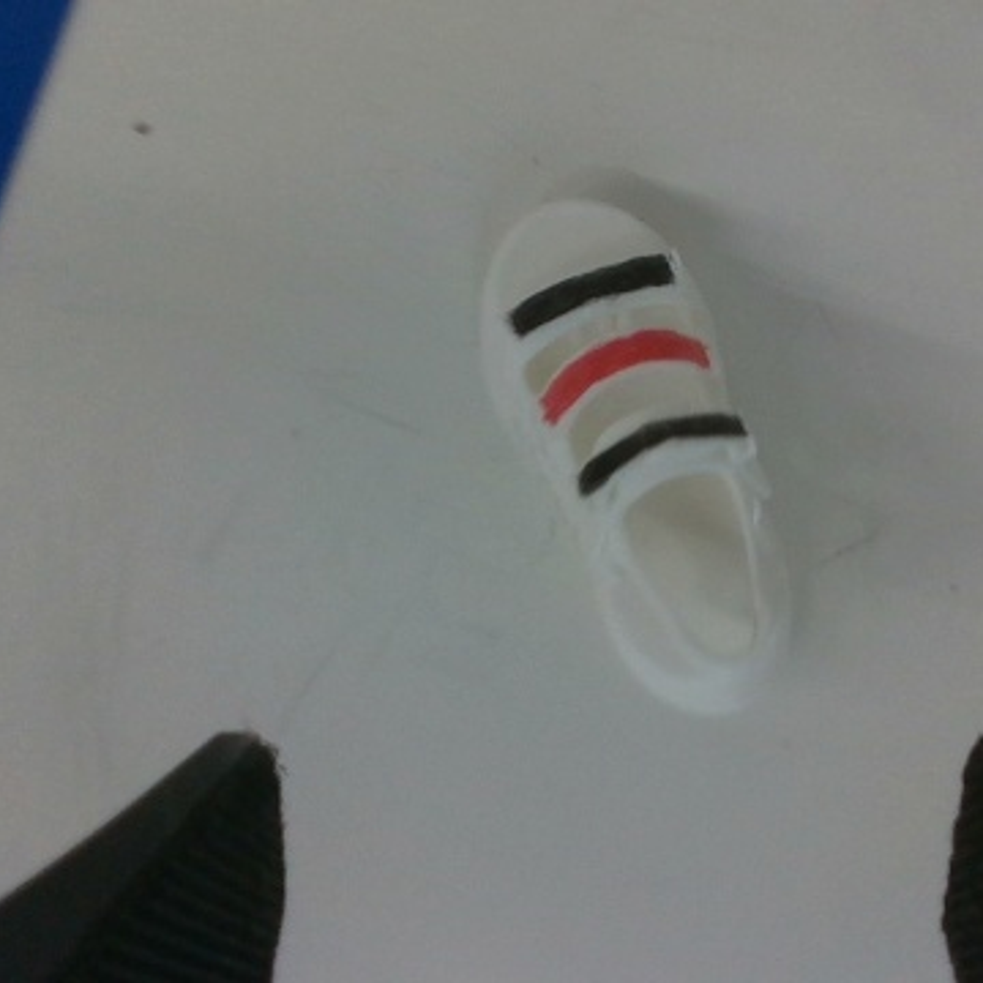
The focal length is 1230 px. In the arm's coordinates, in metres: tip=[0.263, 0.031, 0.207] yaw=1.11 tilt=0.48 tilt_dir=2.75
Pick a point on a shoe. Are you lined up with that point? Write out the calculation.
Shoe: pixel (637, 468)
Going straight down, the gripper lands at: (609, 705)
Offset right in the image ≈ 0.005 m
Offset up in the image ≈ 0.055 m
Image right, in the arm's axes = (cos(yaw), sin(yaw)) = (cos(1.11), sin(1.11)) = (0.445, 0.896)
Image up, in the arm's axes = (-sin(yaw), cos(yaw)) = (-0.896, 0.445)
Move = offset right * image right + offset up * image up = 0.005 * (0.445, 0.896) + 0.055 * (-0.896, 0.445) = (-0.047, 0.029) m
New position = tip + move = (0.263, 0.031) + (-0.047, 0.029) = (0.216, 0.060) m
Length of the move = sqrt((-0.047)^2 + 0.029^2) = 0.055 m
Lined up (within 0.02 m)? 0.055 >= 0.02, so no
